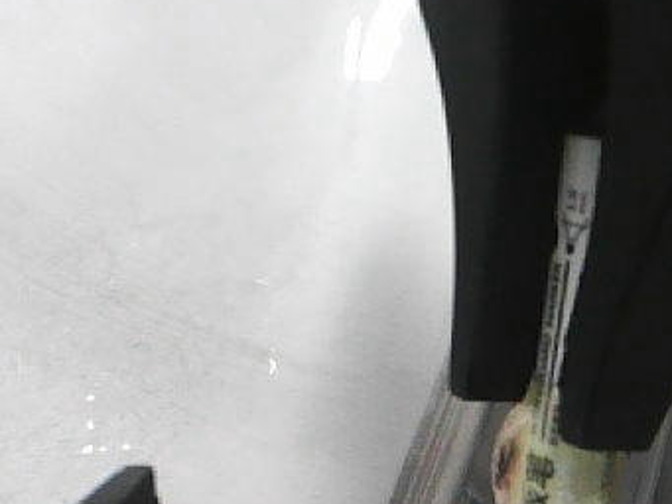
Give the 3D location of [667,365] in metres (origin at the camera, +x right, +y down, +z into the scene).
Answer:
(0.048, 0.016, 0.137)

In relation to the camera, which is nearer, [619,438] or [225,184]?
[619,438]

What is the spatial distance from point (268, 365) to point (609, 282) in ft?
0.525

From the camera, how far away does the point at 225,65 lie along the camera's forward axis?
0.307m

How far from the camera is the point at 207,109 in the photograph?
0.301 metres

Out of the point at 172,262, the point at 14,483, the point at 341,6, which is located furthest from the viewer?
the point at 341,6

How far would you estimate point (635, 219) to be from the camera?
13.4 cm

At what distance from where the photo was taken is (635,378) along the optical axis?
138mm

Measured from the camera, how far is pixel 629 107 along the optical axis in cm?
13.1

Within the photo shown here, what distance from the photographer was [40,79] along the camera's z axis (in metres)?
0.283

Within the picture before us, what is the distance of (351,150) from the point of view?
318 mm

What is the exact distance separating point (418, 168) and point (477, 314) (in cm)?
16.4

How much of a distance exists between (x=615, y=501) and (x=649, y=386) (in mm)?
31

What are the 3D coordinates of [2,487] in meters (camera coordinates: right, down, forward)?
(-0.081, 0.058, 0.249)

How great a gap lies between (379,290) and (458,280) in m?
0.136

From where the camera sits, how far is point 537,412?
15.8 cm

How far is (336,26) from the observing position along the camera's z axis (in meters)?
0.329

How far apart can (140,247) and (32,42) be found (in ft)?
0.212

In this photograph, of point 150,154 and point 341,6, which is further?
point 341,6

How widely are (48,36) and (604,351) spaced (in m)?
0.205

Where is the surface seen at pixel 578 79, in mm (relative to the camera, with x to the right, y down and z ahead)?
(37, -26, 146)

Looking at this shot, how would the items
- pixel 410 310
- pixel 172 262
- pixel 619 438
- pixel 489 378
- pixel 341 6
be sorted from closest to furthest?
pixel 619 438
pixel 489 378
pixel 172 262
pixel 410 310
pixel 341 6

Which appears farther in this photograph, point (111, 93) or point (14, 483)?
point (111, 93)
